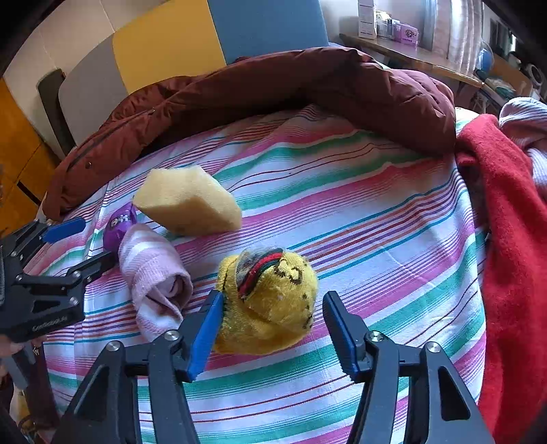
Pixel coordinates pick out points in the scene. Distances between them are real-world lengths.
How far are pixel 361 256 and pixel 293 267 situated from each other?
75 millimetres

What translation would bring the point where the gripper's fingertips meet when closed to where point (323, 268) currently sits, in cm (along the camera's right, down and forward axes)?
(3.5, -1.6, 1.9)

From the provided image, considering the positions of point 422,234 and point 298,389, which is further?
point 422,234

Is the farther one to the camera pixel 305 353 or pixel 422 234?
pixel 422 234

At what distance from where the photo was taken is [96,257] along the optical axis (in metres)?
0.131

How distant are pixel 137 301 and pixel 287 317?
9.3 centimetres

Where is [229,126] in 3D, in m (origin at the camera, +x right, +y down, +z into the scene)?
(-0.057, -0.148, 0.245)

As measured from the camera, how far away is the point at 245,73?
181 millimetres

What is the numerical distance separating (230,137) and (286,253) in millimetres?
194

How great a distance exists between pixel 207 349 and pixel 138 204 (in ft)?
0.362

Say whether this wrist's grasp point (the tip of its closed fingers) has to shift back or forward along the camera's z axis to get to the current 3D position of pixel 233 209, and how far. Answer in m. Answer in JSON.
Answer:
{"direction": "forward", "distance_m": 0.023}

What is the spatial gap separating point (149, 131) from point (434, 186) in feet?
1.146

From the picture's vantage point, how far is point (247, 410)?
0.106 metres

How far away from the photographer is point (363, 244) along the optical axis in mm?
152

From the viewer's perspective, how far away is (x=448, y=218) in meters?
0.144

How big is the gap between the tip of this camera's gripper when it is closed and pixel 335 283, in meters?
0.045

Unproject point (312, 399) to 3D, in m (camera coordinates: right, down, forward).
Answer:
(0.026, 0.104, 0.106)

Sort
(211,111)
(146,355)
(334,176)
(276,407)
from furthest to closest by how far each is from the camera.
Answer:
(211,111) > (334,176) > (276,407) > (146,355)

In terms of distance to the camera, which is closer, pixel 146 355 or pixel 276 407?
pixel 146 355

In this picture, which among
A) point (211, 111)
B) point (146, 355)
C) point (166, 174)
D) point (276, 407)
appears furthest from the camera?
point (211, 111)

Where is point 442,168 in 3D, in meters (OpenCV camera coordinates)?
(0.186, -0.078, 0.166)

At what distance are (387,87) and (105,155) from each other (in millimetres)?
353

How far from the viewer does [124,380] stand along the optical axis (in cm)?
4.8

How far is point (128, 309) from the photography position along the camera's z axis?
0.487ft

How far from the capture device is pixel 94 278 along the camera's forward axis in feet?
0.411

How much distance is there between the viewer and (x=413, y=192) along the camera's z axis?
0.162 m

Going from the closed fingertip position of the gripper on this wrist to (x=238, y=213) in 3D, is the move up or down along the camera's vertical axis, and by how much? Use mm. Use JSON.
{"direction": "up", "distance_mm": 57}
